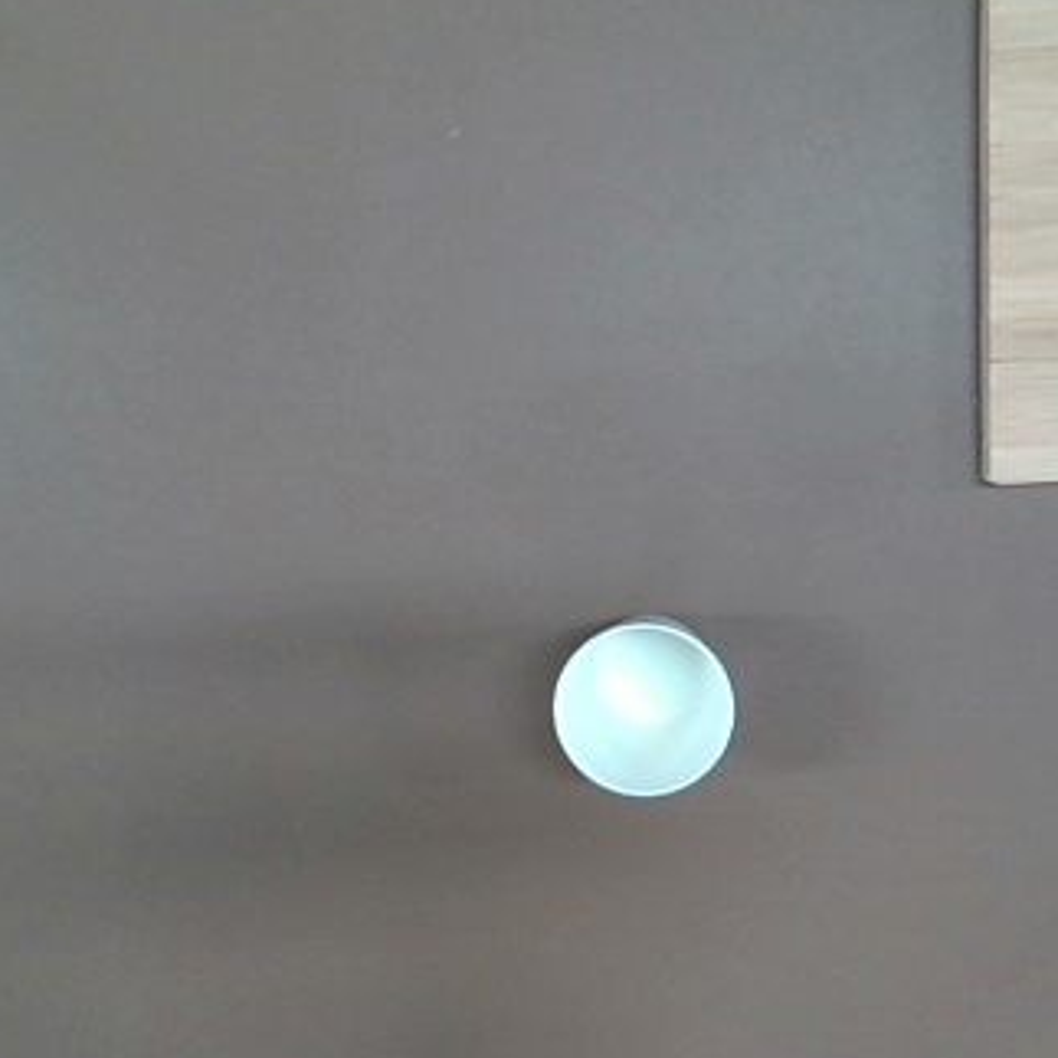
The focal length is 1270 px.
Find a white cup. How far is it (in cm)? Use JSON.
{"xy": [643, 702], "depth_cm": 54.6}
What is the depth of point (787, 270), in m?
0.58
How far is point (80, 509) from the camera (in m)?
0.63
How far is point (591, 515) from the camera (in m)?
0.61
